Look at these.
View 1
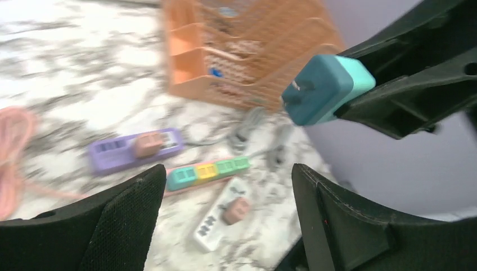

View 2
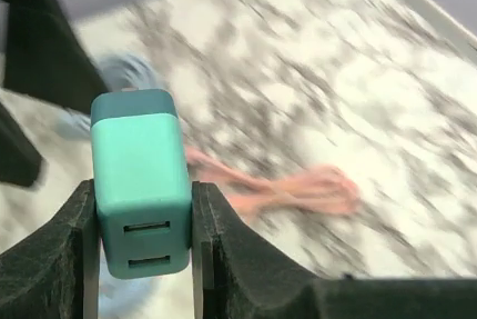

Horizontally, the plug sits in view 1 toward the right.
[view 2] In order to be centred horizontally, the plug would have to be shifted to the right.
